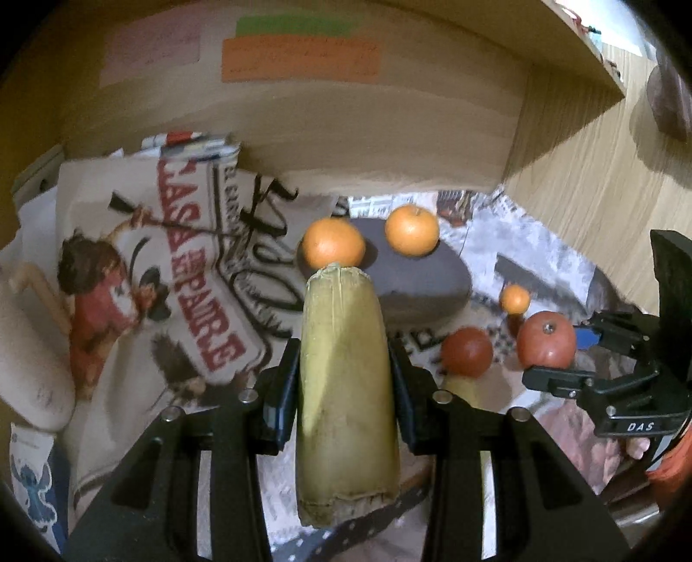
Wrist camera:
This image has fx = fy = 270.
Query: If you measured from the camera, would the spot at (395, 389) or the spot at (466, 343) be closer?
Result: spot at (395, 389)
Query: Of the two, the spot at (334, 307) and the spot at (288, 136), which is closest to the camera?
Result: spot at (334, 307)
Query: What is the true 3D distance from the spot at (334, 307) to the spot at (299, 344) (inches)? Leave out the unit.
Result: 0.9
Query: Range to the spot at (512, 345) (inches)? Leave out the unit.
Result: 9.0
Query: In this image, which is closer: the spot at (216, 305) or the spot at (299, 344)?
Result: spot at (299, 344)
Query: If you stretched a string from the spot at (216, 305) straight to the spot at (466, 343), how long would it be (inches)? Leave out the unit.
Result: 8.8
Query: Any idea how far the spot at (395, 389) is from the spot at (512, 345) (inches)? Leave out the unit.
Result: 8.2
